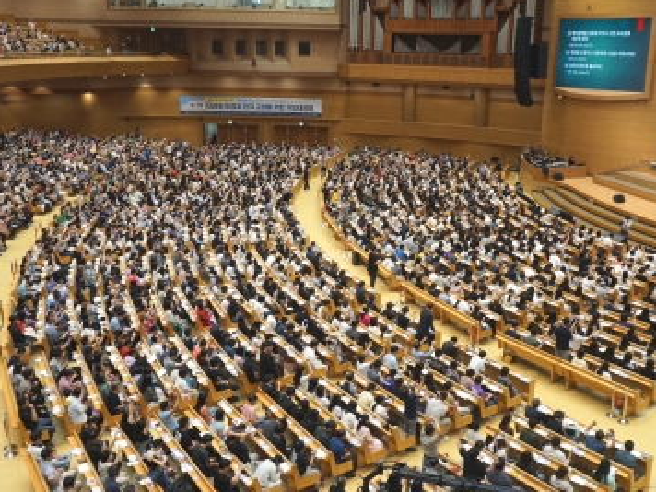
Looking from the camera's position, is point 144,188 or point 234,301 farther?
point 144,188

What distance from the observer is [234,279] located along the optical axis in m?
13.7

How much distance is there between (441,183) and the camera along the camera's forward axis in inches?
893

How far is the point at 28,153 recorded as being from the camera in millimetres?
23401

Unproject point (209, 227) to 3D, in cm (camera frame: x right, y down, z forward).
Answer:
(-292, -45, 1773)

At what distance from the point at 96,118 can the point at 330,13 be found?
11029 mm

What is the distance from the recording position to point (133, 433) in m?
8.30

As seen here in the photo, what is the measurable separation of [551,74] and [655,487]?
1967cm

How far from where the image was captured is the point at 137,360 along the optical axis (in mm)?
10096

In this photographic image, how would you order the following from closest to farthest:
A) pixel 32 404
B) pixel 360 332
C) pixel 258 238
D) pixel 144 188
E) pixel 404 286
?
pixel 32 404, pixel 360 332, pixel 404 286, pixel 258 238, pixel 144 188

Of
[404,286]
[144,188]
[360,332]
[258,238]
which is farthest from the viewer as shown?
[144,188]

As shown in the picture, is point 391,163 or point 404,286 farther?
point 391,163

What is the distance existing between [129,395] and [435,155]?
21844 millimetres

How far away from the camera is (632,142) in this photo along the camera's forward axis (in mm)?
21506

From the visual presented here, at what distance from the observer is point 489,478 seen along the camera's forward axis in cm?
696

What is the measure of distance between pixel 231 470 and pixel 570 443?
3.84 metres

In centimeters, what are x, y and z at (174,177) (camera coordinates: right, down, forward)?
(-476, -212, 2244)

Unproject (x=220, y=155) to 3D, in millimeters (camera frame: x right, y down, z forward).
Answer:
(-3899, -3288, 26178)

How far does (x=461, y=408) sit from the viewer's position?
30.0ft

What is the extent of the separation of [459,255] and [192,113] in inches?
776

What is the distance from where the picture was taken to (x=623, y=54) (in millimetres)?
21304

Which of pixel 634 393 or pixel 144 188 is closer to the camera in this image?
pixel 634 393

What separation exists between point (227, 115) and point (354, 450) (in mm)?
25310
